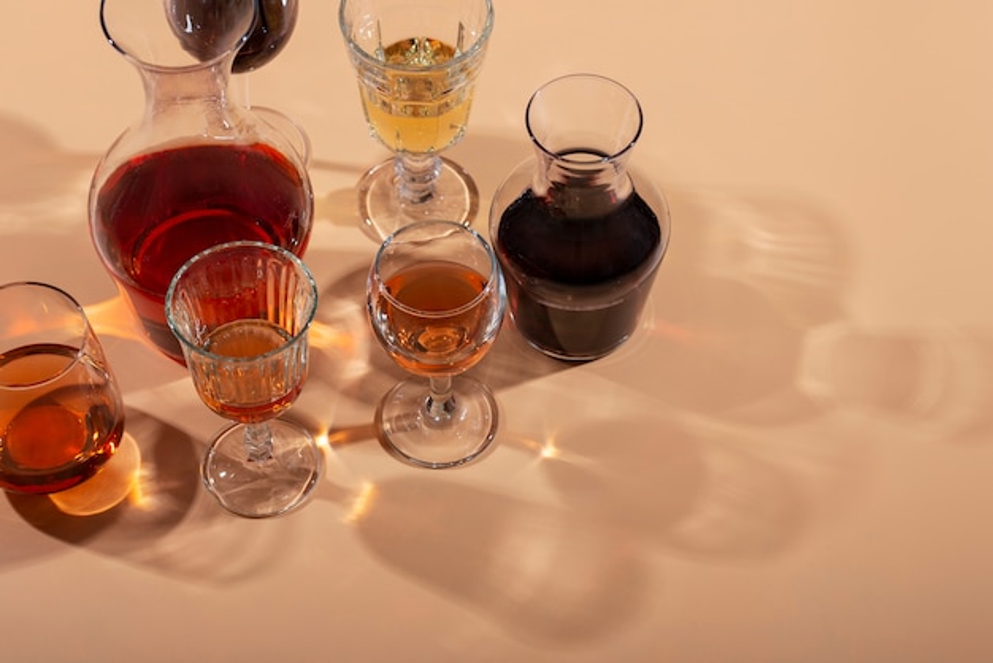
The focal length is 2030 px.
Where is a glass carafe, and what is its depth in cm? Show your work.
Pixel: (579, 221)
Edge pixels: (573, 357), (586, 75)
Size in the image = √((586 - 573)² + (357 - 75)²) = 282 px
True size ≈ 14.4 cm
Distance from the camera = focal length × true size / size in the image = 2030 × 14.4 / 282 = 103.7 cm
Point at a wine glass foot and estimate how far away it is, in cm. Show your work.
Pixel: (441, 432)
Edge pixels: (376, 427), (497, 422)
Size in the image = √((497 - 376)² + (427 - 422)²) = 121 px
True size ≈ 6.3 cm
Distance from the camera = focal length × true size / size in the image = 2030 × 6.3 / 121 = 105.7 cm
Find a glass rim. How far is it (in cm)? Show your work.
Pixel: (229, 248)
Edge pixels: (165, 310), (316, 287)
Size in the image = √((316 - 165)² + (310 - 287)²) = 153 px
True size ≈ 7.3 cm
Distance from the camera = focal length × true size / size in the image = 2030 × 7.3 / 153 = 96.9 cm
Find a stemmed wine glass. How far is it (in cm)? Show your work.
Pixel: (248, 368)
Edge pixels: (235, 241), (267, 514)
Size in the image = √((267 - 235)² + (514 - 241)²) = 275 px
True size ≈ 13.7 cm
Distance from the camera = focal length × true size / size in the image = 2030 × 13.7 / 275 = 101.1 cm
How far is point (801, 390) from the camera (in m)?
1.076
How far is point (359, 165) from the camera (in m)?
1.156
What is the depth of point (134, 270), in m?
1.040
